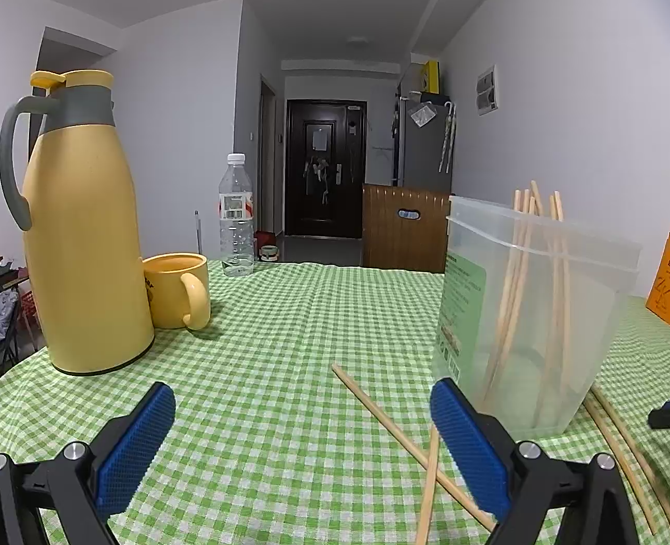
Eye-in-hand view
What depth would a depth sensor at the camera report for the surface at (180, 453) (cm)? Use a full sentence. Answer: In camera coordinates, the surface at (180, 453) has a depth of 18.4 centimetres.
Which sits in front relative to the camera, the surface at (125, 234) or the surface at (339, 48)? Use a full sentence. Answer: Between the surface at (125, 234) and the surface at (339, 48), the one that comes first in depth is the surface at (125, 234).
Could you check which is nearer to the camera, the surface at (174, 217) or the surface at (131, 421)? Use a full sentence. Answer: Of the surface at (174, 217) and the surface at (131, 421), the camera is closer to the surface at (131, 421).
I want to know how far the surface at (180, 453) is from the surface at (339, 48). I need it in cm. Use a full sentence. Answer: A straight line from the surface at (180, 453) to the surface at (339, 48) would be 452.3 centimetres long.
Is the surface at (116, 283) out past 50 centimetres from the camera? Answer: No.
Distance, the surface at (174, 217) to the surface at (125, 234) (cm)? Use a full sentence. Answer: The real-world distance between the surface at (174, 217) and the surface at (125, 234) is approximately 269.0 centimetres.
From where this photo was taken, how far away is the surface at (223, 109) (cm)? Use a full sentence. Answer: Looking through the camera, the surface at (223, 109) is about 235.2 centimetres away.
